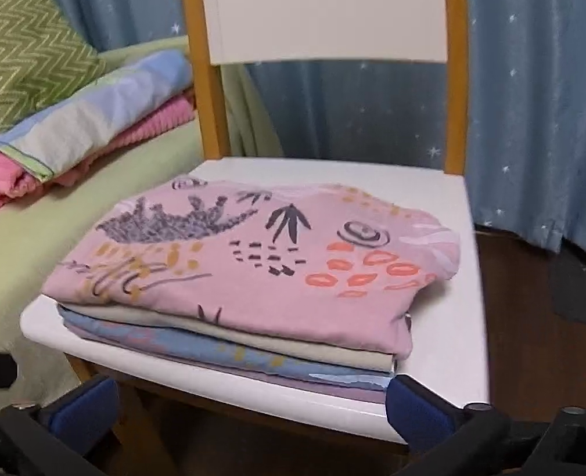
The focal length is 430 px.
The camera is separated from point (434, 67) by 86.5 cm.
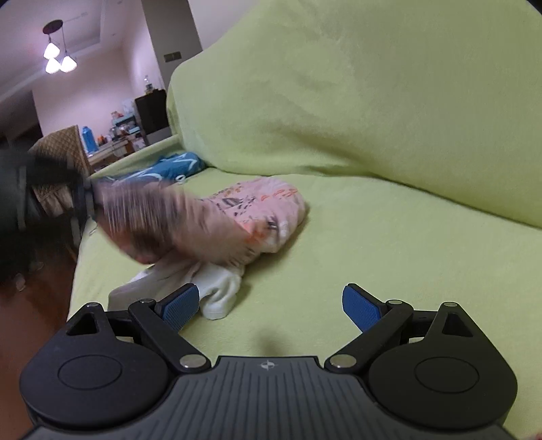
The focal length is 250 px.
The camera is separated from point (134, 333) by 8.0 cm.
